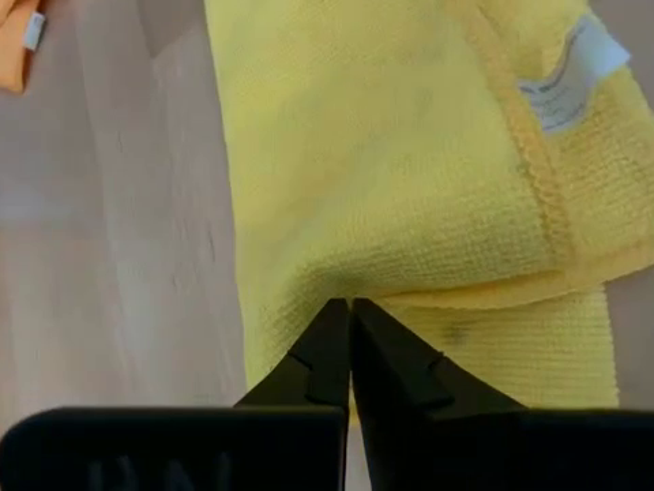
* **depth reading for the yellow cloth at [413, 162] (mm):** 110
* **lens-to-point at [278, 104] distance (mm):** 152
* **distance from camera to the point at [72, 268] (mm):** 216
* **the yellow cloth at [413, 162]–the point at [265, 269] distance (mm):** 53
